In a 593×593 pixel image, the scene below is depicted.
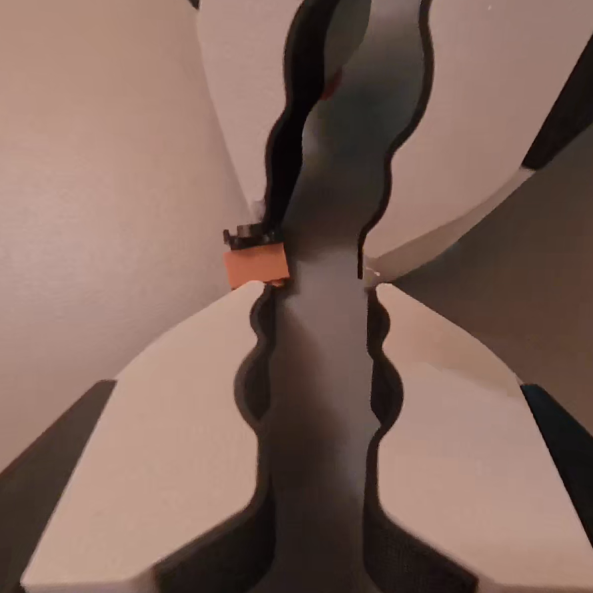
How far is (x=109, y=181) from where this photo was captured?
158 millimetres

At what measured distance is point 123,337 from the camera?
147mm

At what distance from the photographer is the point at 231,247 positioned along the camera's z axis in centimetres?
14.4

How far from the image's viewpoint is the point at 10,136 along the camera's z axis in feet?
0.53

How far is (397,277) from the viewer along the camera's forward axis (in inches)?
5.45

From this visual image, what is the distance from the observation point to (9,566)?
0.06m

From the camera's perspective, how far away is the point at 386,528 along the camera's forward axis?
0.07 metres

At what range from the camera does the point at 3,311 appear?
148 millimetres

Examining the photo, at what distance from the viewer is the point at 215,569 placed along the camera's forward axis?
2.63 inches
